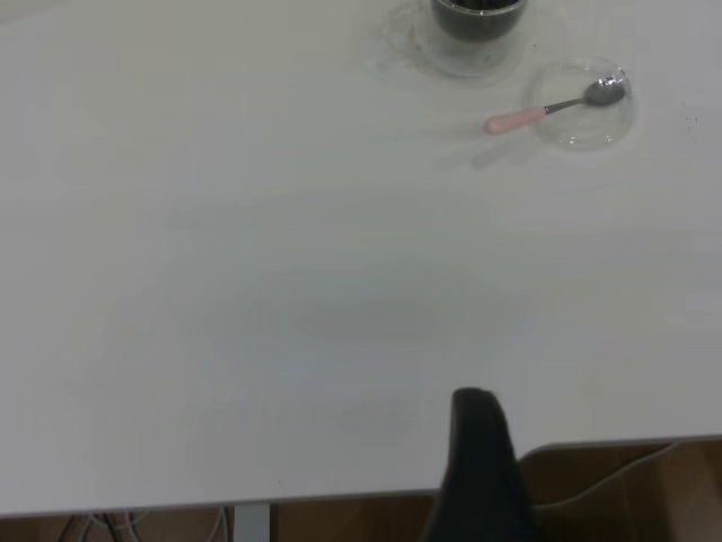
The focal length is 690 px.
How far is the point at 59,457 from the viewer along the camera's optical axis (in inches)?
18.28

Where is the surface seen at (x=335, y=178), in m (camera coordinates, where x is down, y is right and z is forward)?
(-0.080, -0.026, 0.552)

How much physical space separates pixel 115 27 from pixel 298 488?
439 mm

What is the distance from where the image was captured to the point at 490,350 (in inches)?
19.29

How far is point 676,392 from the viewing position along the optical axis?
1.557 ft

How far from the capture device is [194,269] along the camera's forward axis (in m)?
0.521

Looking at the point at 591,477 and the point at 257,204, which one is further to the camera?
the point at 591,477

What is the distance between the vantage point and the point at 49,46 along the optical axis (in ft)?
2.023

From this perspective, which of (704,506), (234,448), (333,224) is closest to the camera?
(234,448)

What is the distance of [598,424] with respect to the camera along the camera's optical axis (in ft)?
1.532

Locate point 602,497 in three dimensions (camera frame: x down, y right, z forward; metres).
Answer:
(0.426, 0.456, 1.359)

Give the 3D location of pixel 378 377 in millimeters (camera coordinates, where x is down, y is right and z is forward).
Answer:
(69, 7, 483)

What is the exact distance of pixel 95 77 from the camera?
60.0 centimetres

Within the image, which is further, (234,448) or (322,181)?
(322,181)

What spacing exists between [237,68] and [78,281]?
0.745 ft

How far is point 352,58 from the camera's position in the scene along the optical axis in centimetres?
60.4

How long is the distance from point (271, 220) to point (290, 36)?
0.613 ft

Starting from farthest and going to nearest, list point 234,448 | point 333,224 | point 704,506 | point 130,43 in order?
point 704,506, point 130,43, point 333,224, point 234,448

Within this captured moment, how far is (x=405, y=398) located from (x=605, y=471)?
3.443 ft

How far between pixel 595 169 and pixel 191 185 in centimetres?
32.1

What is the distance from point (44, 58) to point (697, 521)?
4.387 ft

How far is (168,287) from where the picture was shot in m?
0.515

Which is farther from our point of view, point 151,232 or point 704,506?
point 704,506
